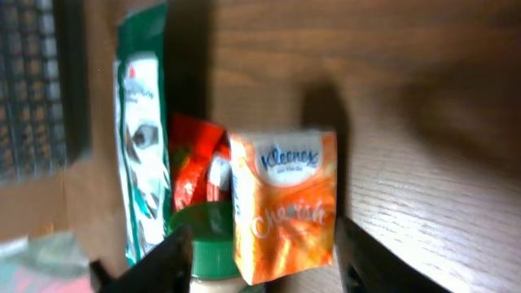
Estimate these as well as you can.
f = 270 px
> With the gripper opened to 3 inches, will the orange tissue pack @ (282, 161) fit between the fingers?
Yes.
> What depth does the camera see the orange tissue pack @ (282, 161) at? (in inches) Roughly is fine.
5 inches.
